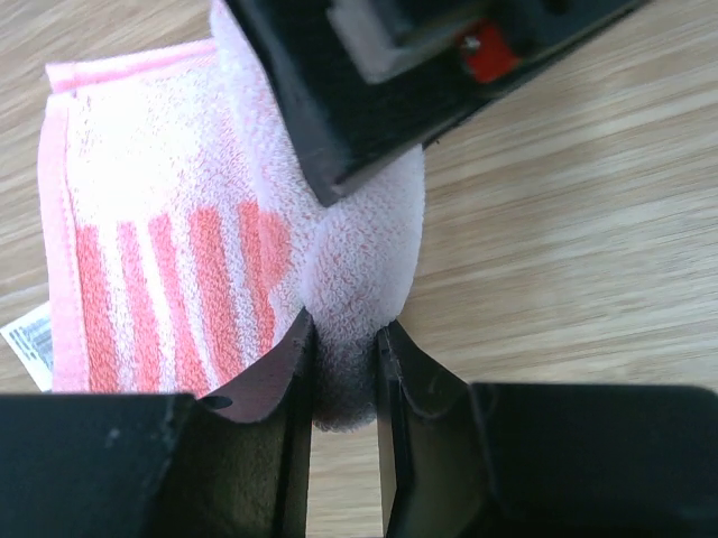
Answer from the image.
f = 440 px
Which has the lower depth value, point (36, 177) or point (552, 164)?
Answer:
point (552, 164)
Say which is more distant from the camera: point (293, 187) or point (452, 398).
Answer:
point (293, 187)
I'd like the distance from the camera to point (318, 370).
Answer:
13.4cm
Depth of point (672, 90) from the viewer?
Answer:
12.5cm
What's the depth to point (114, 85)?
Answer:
16.8cm
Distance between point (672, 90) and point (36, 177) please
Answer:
24.3cm
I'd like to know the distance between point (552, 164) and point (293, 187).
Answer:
8.0cm
